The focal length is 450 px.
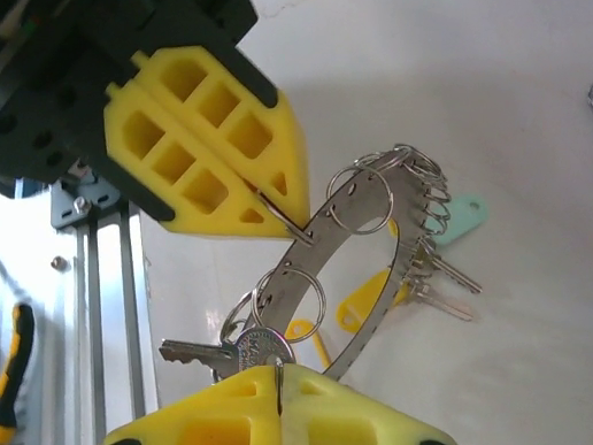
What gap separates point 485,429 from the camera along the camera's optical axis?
9.09 inches

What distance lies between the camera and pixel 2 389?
291 mm

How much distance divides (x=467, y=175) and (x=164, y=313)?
22.3cm

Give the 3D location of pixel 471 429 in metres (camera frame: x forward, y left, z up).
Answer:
(0.232, -0.090, -0.106)

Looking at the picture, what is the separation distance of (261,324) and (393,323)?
0.149 m

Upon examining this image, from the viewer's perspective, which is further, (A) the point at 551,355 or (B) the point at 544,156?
(B) the point at 544,156

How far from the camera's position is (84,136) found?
4.91 inches

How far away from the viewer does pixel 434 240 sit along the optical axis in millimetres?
283

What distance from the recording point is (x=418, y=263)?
0.270 metres

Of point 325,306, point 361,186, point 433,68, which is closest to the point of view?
point 361,186

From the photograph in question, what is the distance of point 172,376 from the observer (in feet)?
0.937

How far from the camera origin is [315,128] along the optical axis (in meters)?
0.351

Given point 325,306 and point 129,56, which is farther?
point 325,306

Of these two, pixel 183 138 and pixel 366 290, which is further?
pixel 366 290

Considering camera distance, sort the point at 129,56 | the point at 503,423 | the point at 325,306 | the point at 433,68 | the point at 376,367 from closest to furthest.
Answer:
the point at 129,56, the point at 503,423, the point at 376,367, the point at 325,306, the point at 433,68

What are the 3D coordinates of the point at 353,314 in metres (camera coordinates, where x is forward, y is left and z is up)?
(0.273, -0.034, -0.055)

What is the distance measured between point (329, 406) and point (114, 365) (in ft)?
0.887

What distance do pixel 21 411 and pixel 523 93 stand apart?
41.2cm

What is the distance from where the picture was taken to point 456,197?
0.965 feet

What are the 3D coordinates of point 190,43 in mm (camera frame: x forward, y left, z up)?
(122, 29, 49)

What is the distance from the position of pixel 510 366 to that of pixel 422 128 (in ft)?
0.549

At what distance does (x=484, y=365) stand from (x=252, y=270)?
15.1 centimetres

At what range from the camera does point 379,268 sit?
0.936ft
